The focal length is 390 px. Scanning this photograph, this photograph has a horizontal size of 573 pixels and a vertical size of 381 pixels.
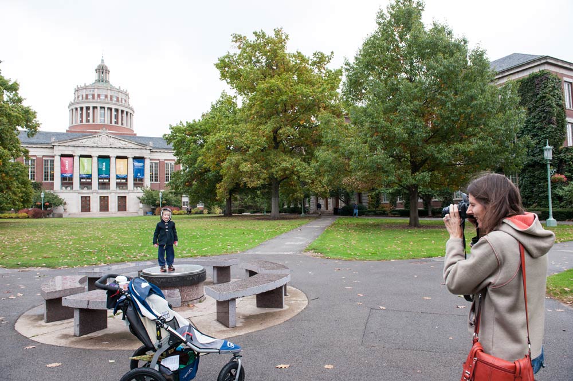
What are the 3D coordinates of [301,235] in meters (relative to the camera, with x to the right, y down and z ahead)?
(0.71, 2.21, 18.78)

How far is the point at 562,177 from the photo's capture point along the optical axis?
2945cm

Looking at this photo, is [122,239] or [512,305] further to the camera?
[122,239]

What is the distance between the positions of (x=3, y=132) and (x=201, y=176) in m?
20.7

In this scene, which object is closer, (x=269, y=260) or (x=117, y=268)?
(x=117, y=268)

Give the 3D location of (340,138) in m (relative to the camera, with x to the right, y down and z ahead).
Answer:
(3.33, -3.21, 23.70)

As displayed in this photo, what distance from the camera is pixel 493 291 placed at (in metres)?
2.03

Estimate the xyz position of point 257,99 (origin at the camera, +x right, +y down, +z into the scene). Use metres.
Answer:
(-2.51, -7.90, 33.41)

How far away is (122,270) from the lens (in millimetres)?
7266

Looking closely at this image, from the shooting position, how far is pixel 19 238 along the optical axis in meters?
18.9

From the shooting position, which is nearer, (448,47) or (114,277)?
(114,277)

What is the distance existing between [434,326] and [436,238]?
40.5 ft

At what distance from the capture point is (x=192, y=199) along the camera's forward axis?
4631 centimetres

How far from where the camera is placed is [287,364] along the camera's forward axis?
4.18 m

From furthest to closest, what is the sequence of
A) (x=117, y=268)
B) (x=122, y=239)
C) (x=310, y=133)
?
(x=310, y=133)
(x=122, y=239)
(x=117, y=268)

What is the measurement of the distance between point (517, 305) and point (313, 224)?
25.0 m

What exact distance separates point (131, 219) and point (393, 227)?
105ft

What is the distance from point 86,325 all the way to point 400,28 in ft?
79.6

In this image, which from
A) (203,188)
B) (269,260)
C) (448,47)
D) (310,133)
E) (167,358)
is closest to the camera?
(167,358)

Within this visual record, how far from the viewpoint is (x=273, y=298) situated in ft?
21.2

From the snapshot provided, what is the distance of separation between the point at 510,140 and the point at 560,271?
13328mm

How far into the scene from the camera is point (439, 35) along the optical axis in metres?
21.0

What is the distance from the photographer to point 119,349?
185 inches
